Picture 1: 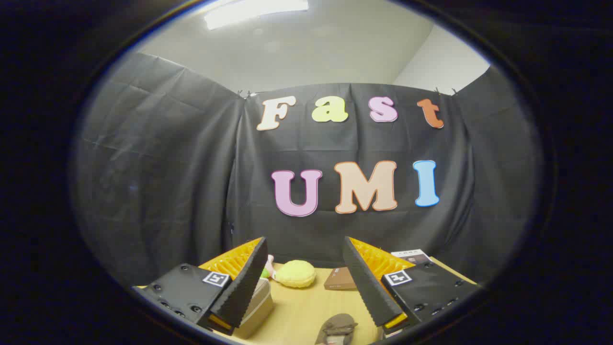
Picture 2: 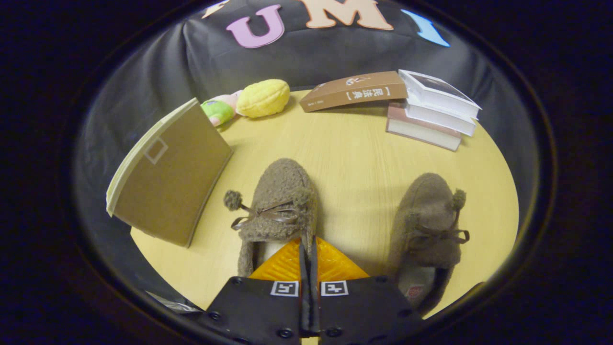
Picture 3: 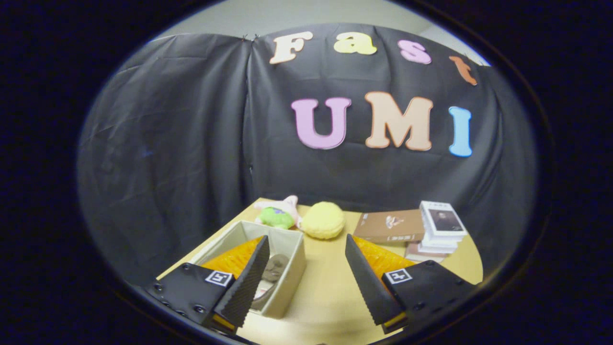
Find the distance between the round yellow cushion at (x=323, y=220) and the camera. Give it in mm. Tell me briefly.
530 mm.
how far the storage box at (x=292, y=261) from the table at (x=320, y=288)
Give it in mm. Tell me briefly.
About 189 mm apart.
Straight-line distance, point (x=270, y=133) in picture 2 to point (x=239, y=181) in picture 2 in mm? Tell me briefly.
Approximately 157 mm.
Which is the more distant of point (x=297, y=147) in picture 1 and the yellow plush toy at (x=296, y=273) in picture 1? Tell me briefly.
It would be point (x=297, y=147) in picture 1.
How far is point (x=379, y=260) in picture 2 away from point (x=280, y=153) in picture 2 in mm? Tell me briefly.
Approximately 275 mm.
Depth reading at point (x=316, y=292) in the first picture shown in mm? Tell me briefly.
Roughly 369 mm from the viewpoint.
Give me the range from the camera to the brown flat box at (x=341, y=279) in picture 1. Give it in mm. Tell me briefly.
It's about 401 mm away.
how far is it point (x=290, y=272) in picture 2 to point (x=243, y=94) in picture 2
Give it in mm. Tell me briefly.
About 482 mm, straight-line.
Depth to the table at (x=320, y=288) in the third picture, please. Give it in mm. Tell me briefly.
Close to 341 mm.
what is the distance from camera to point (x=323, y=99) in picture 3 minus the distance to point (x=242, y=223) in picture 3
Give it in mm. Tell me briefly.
It's 338 mm farther away.
